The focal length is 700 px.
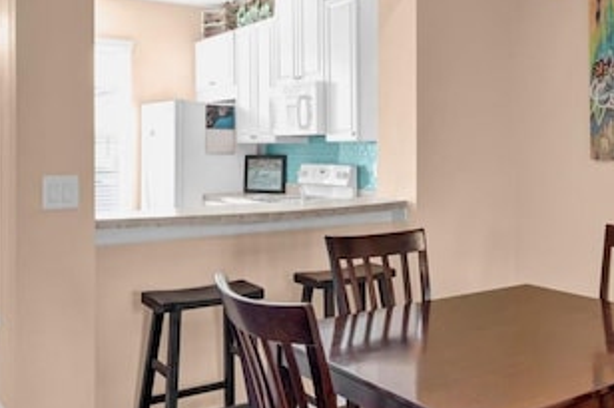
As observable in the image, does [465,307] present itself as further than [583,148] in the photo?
No

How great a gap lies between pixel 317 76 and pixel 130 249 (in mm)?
2082

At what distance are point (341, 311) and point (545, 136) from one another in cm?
188

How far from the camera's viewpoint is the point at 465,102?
368cm

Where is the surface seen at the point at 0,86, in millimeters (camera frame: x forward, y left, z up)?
(2796, 1184, 465)

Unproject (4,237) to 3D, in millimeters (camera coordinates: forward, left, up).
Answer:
(2699, 1108, -117)

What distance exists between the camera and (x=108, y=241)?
2.82 meters

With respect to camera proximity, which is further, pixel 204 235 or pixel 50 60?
pixel 204 235

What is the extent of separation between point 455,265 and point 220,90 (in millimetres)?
3115

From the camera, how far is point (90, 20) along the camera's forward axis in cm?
260

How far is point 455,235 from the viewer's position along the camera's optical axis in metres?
3.68

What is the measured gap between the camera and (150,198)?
6181 mm

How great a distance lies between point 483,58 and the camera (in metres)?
3.73

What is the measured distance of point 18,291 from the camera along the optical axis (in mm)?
2526

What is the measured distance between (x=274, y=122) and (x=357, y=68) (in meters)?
1.18

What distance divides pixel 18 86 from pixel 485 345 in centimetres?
178

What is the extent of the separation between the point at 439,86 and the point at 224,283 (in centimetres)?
233

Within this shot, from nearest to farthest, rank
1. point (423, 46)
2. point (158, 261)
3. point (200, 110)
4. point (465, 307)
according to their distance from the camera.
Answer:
point (465, 307) < point (158, 261) < point (423, 46) < point (200, 110)

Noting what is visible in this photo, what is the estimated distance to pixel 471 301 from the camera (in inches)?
92.1

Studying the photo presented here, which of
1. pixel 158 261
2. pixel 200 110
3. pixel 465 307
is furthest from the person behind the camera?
pixel 200 110

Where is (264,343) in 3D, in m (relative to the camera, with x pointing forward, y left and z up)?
(1.47, 0.08, -0.28)

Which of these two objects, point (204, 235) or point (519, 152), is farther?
point (519, 152)

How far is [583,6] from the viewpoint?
3406 millimetres
